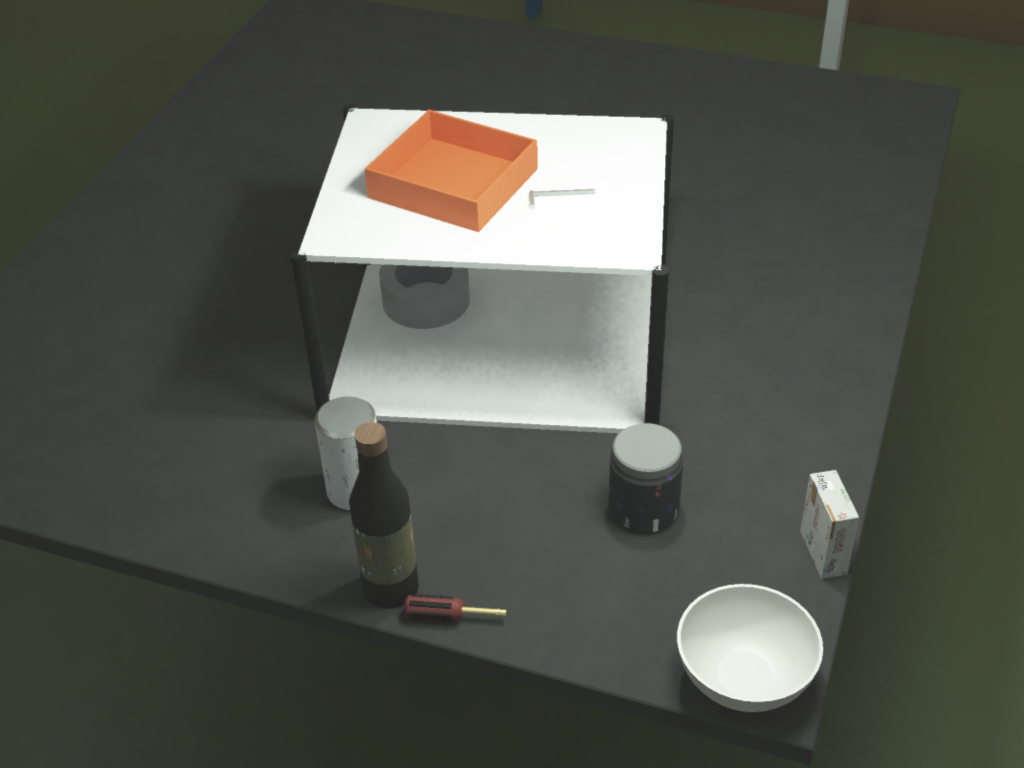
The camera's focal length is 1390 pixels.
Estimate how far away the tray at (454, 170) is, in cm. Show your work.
True size ≈ 16.2 cm
Edges: (384, 150), (518, 189)
Apparent size = √((518 - 384)² + (189 - 150)²) = 140 px
Depth = focal length · true size / apparent size = 1390 · 16.2 / 140 = 160.8 cm
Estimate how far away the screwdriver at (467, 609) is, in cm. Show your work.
True size ≈ 10.4 cm
Edges: (405, 605), (505, 612)
Apparent size = √((505 - 405)² + (612 - 605)²) = 100 px
Depth = focal length · true size / apparent size = 1390 · 10.4 / 100 = 144.6 cm
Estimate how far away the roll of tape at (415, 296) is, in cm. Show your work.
True size ≈ 11.2 cm
Edges: (382, 295), (469, 299)
Apparent size = √((469 - 382)² + (299 - 295)²) = 87 px
Depth = focal length · true size / apparent size = 1390 · 11.2 / 87 = 178.9 cm
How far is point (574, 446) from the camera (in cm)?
163.3
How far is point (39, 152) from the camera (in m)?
3.320
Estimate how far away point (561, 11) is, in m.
3.763
